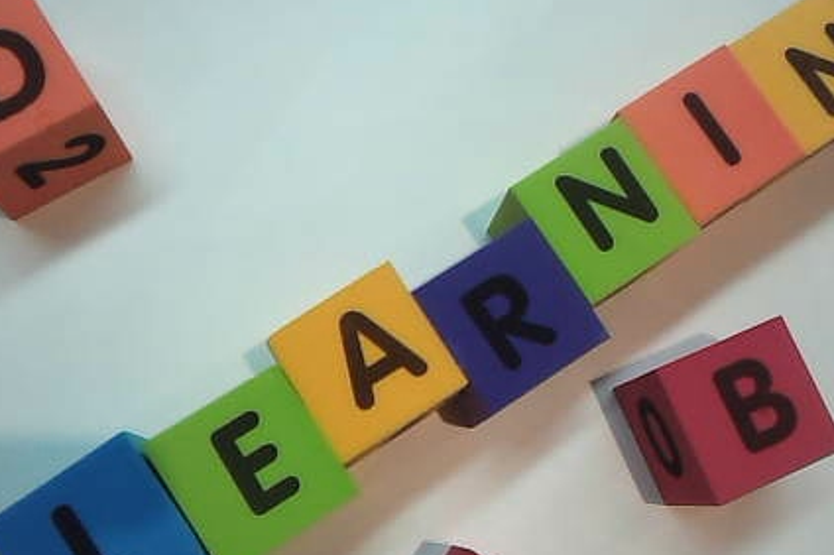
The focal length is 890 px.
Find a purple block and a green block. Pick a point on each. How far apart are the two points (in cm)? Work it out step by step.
Purple block: at (508, 308), depth ~ 30.2 cm
Green block: at (250, 469), depth ~ 28.4 cm
Offset in the image plane ~ 9.8 cm
Depth offset = 30.2 - 28.4 = 1.8 cm
Distance = sqrt(offset in the image plane**2 + depth offset**2) = sqrt(9.8**2 + 1.8**2) = 10.0 cm
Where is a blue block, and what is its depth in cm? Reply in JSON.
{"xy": [97, 544], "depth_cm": 27.5}
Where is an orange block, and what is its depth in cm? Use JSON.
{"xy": [8, 105], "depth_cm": 29.6}
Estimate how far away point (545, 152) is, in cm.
36.9
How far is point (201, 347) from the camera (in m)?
0.339
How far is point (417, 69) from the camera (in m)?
0.369
